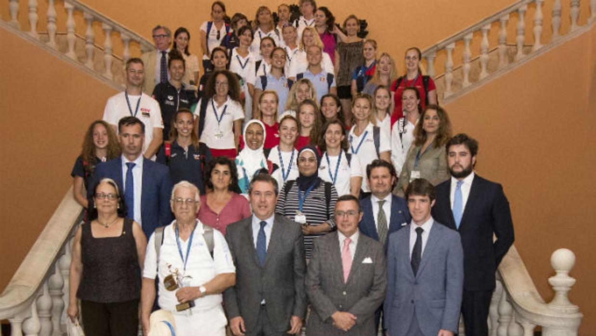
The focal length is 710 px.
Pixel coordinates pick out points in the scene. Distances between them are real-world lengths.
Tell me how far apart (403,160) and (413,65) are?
135 centimetres

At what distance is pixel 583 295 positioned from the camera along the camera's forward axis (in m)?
9.17

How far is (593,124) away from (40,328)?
22.7 ft

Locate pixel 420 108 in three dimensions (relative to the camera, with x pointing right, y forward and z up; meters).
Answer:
(1.23, 7.21, 0.60)

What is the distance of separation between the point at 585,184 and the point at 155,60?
5.48 metres

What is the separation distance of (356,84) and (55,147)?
12.7 ft

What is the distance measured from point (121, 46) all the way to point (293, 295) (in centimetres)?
794

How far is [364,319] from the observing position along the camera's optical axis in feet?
14.5

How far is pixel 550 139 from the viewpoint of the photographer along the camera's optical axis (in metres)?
8.92

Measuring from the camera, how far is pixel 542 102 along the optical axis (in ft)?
28.9

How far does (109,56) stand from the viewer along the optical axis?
28.9 ft

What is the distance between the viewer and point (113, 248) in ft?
14.3

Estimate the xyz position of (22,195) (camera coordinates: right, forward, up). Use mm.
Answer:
(-3479, 9031, -350)

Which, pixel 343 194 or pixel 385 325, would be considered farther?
pixel 343 194

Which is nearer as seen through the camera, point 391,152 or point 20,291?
point 20,291

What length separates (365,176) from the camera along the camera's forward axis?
6363 millimetres

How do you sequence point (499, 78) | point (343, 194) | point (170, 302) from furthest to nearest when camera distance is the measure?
point (499, 78) > point (343, 194) > point (170, 302)

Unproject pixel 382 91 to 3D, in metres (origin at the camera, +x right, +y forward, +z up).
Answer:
(0.81, 6.81, 0.73)

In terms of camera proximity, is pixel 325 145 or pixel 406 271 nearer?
pixel 406 271

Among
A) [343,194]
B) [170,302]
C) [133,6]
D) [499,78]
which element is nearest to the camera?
[170,302]

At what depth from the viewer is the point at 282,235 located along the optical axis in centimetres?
454

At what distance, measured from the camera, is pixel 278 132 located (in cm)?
655

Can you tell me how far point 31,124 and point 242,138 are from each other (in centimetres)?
373
